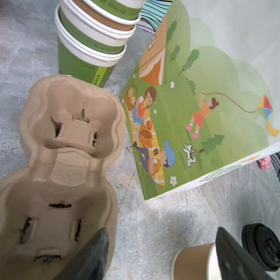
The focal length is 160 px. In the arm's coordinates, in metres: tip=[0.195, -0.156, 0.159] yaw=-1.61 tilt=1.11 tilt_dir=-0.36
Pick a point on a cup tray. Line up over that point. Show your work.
Cup tray: at (67, 135)
Going straight down, the gripper lands at: (94, 242)
Gap right in the picture ≈ -0.067 m
Gap up in the picture ≈ 0.111 m
Picture right, in the arm's axes = (cos(yaw), sin(yaw)) = (cos(-1.61), sin(-1.61)) = (-0.039, -0.999)
Picture up, in the arm's axes = (-sin(yaw), cos(yaw)) = (0.999, -0.039)
Move = gap right × picture right + gap up × picture up = -0.067 × (-0.039, -0.999) + 0.111 × (0.999, -0.039) = (0.114, 0.063) m
Target = tip + move = (0.195, -0.156) + (0.114, 0.063) = (0.309, -0.093) m
Distance to move = √(0.114² + 0.063²) = 0.130 m
Lined up already (within 0.02 m)? 0.130 ≥ 0.02, so no
